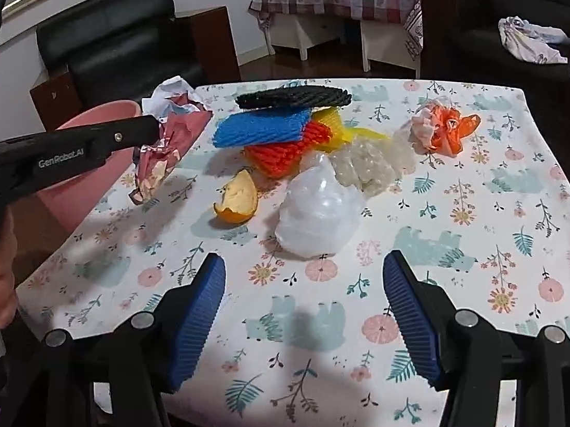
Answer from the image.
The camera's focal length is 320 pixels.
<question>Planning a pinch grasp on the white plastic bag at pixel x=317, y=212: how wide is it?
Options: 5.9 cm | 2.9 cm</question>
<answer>5.9 cm</answer>
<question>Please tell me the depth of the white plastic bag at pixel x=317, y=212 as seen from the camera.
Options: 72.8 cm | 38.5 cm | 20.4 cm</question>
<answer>20.4 cm</answer>
